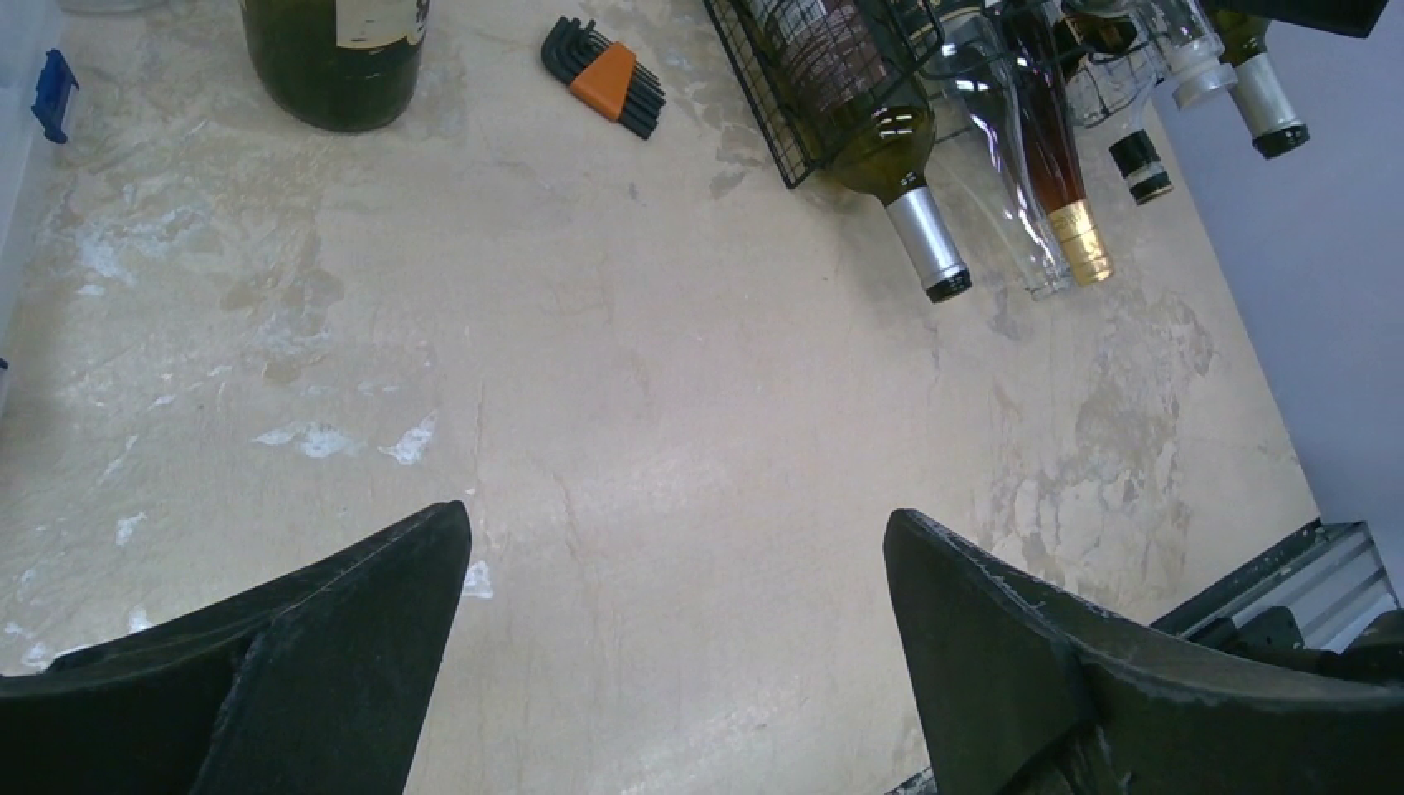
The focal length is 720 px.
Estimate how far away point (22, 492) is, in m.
0.263
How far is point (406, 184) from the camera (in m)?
0.359
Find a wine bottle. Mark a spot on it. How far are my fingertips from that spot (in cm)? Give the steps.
Where the fingertips would meet: pixel (675, 519), depth ≈ 14.8 cm
Wine bottle: pixel (835, 50), depth ≈ 42.7 cm
Ahead = object depth - fingertip depth = 42.7 - 14.8 = 27.9 cm
Right of the fingertips ≈ 8.2 cm
Down from the fingertips ≈ -23.5 cm
Distance = √(ahead² + right² + down²) = √(27.9² + 8.2² + (-23.5)²) = 37.4 cm
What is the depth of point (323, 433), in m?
0.314
